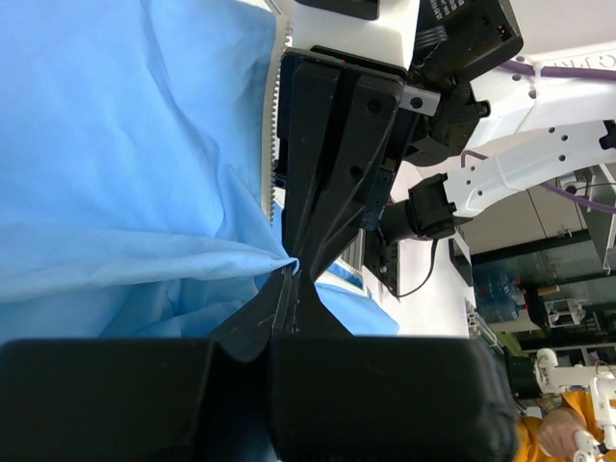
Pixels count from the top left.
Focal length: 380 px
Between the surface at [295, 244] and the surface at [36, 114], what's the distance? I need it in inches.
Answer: ~6.5in
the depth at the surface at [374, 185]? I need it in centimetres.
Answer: I'd estimate 22.3cm.
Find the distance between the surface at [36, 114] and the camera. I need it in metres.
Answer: I'd say 0.211m.
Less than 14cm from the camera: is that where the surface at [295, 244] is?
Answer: no
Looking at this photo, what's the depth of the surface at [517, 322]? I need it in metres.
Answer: 3.897m or so.
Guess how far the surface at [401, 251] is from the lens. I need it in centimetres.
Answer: The camera is 70.5cm from the surface at [401, 251].
